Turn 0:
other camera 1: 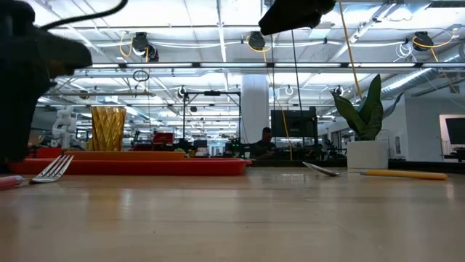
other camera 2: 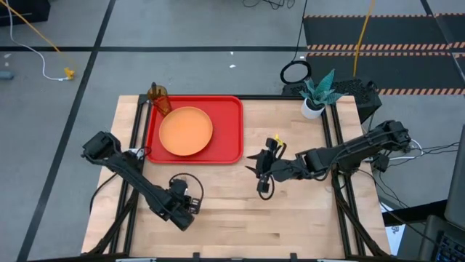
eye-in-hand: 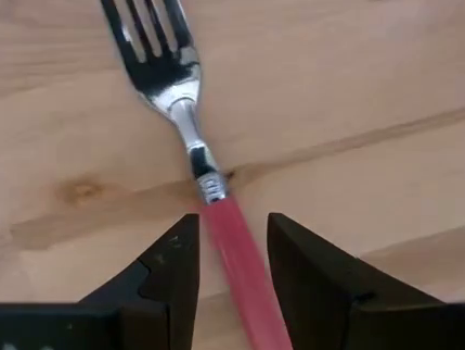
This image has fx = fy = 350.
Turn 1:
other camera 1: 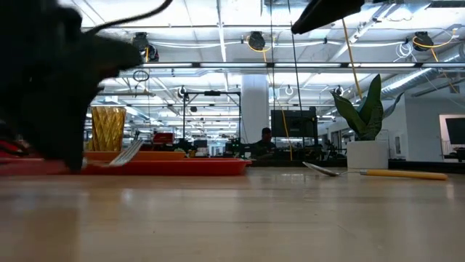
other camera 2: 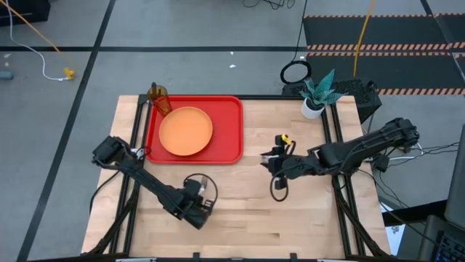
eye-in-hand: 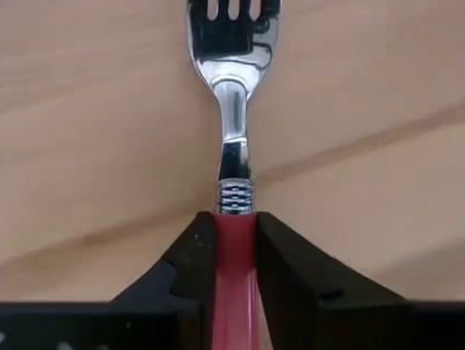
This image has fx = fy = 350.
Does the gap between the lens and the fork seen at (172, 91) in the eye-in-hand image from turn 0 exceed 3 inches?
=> yes
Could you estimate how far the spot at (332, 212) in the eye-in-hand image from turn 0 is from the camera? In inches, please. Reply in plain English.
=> The camera is separated from the spot at (332, 212) in the eye-in-hand image from turn 0 by 6.3 inches.
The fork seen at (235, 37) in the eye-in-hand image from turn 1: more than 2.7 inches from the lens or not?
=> yes
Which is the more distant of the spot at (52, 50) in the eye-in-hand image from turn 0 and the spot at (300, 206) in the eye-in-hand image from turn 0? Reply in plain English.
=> Depth comparison of the spot at (52, 50) in the eye-in-hand image from turn 0 and the spot at (300, 206) in the eye-in-hand image from turn 0: the farther is the spot at (300, 206) in the eye-in-hand image from turn 0.
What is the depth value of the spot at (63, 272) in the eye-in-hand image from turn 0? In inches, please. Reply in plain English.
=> Measured from the camera, the spot at (63, 272) in the eye-in-hand image from turn 0 is 5.7 inches away.
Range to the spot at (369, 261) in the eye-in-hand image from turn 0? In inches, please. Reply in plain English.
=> The range from the camera to the spot at (369, 261) in the eye-in-hand image from turn 0 is 6.6 inches.
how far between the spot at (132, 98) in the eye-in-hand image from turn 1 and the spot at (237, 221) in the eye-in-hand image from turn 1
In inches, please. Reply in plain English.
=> A string stretched from the spot at (132, 98) in the eye-in-hand image from turn 1 to the spot at (237, 221) in the eye-in-hand image from turn 1 would measure 2.3 inches.
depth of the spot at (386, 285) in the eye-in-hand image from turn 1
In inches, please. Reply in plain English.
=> The spot at (386, 285) in the eye-in-hand image from turn 1 appears at a camera distance of 5.9 inches.
